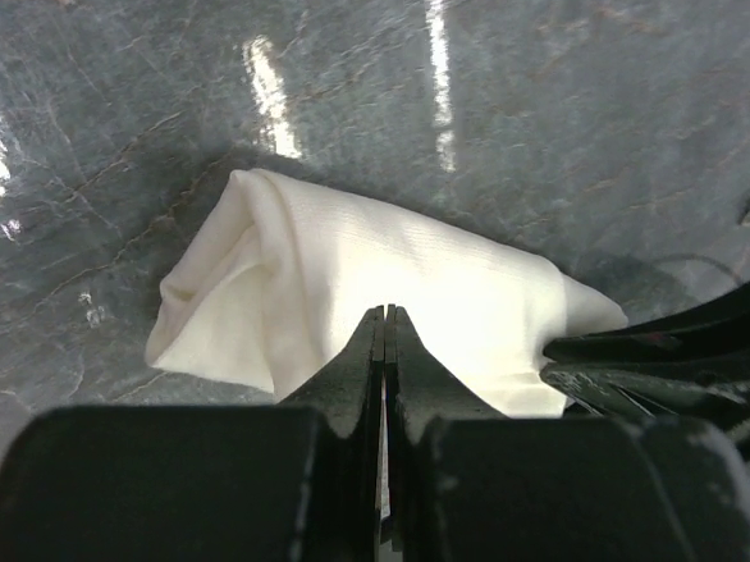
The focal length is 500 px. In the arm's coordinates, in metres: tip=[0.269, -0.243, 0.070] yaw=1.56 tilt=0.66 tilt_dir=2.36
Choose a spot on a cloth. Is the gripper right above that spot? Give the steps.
Cloth: at (277, 279)
Spot straight below the gripper: (341, 276)
Error right in the picture ≈ -0.021 m
Error up in the picture ≈ 0.000 m
Picture right, in the arm's axes = (cos(yaw), sin(yaw)) = (cos(1.56), sin(1.56)) = (0.011, 1.000)
Picture up, in the arm's axes = (-sin(yaw), cos(yaw)) = (-1.000, 0.011)
Move = error right * picture right + error up * picture up = -0.021 * (0.011, 1.000) + 0.000 * (-1.000, 0.011) = (0.000, -0.021) m
Goal = tip + move = (0.269, -0.243) + (0.000, -0.021) = (0.269, -0.264) m
Length of the move = sqrt(0.000^2 + (-0.021)^2) = 0.021 m
Lined up (within 0.02 m)? 0.021 >= 0.02, so no
